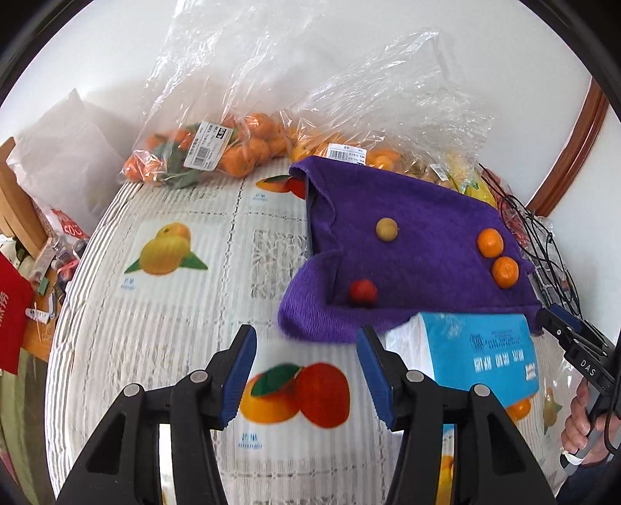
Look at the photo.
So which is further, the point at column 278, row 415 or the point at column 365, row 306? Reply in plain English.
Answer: The more distant is the point at column 365, row 306.
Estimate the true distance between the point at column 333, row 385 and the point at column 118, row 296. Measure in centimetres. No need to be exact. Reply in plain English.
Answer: Just about 20cm.
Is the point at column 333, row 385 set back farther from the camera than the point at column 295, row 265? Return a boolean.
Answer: false
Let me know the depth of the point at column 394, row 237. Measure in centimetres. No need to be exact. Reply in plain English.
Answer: 25cm, roughly.
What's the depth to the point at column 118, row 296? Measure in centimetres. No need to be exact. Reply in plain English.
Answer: The point at column 118, row 296 sits about 17cm away.
